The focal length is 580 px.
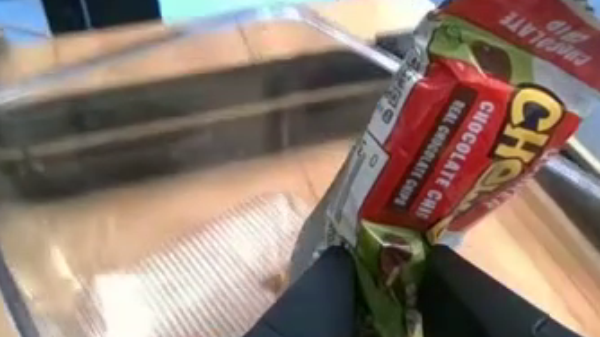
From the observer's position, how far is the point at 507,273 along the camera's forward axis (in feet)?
0.90

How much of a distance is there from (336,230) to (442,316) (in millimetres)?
27

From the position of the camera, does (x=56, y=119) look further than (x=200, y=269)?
Yes

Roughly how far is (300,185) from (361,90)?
80 millimetres

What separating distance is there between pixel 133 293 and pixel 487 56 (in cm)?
22.4

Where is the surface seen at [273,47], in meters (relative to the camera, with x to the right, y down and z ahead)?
(-0.017, -0.083, 0.404)

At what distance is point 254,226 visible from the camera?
30.0 centimetres

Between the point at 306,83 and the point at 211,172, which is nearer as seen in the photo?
the point at 211,172

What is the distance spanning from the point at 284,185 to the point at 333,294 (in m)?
0.24

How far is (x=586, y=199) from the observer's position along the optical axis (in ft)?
0.94

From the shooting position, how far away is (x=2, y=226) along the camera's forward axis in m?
0.30

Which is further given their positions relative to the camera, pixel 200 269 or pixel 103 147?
pixel 103 147

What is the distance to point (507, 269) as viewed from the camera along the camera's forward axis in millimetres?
275

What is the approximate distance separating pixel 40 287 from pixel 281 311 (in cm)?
23.2

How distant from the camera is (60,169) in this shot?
12.94 inches

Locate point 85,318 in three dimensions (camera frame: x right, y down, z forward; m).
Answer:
(-0.094, 0.066, 0.262)

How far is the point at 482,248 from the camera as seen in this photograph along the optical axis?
0.29 meters

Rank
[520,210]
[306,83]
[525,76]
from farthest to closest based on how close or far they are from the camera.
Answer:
[306,83]
[520,210]
[525,76]

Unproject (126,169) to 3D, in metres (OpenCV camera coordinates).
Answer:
(-0.096, 0.001, 0.331)

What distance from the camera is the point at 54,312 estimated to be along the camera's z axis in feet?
0.87

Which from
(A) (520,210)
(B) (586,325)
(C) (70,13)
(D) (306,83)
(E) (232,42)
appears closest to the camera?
(B) (586,325)

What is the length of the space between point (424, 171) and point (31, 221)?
268 mm

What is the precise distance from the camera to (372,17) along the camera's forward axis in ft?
1.47
